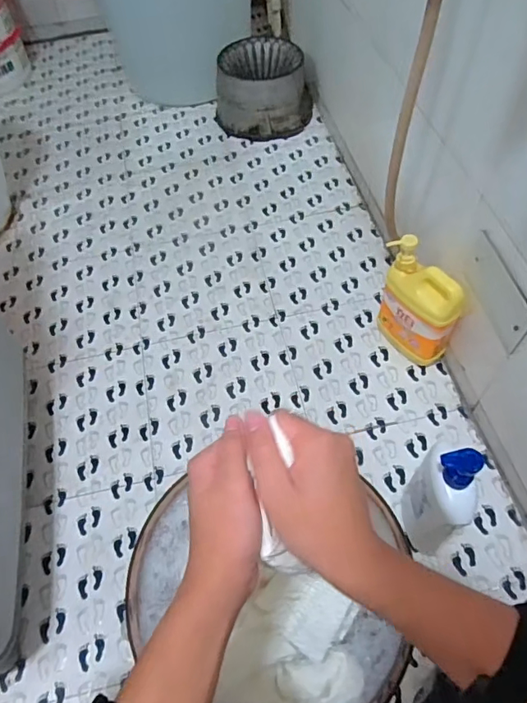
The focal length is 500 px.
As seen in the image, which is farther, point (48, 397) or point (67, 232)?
point (67, 232)

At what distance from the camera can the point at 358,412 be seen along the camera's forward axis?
96.1cm

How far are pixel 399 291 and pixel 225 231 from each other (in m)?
0.53

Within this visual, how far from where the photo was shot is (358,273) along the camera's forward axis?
3.809 feet

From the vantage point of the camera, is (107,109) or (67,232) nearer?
(67,232)

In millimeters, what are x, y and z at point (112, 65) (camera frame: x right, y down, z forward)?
(-526, -999, 1736)

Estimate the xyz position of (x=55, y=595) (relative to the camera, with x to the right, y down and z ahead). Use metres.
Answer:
(-0.340, 0.399, 0.813)

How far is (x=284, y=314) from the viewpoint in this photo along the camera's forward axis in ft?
3.62

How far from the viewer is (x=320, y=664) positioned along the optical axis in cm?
52.4

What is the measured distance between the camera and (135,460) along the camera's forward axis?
935mm

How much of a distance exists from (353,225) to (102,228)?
644 millimetres

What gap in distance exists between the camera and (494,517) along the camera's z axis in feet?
2.77

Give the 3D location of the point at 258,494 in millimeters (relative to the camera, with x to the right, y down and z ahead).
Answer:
(-3, 102, 353)

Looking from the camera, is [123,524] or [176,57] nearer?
[123,524]

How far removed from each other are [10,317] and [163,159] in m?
0.63

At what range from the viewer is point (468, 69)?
0.72 meters

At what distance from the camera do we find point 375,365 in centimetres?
102.1

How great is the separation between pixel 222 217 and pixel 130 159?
391mm

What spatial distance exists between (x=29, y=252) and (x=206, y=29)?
2.848 feet

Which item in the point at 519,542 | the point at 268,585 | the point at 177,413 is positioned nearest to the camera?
the point at 268,585

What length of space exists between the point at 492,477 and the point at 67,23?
2.10 metres

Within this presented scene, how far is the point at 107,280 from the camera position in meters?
1.19

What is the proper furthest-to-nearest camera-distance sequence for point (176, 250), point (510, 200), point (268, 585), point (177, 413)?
point (176, 250) > point (177, 413) > point (510, 200) > point (268, 585)
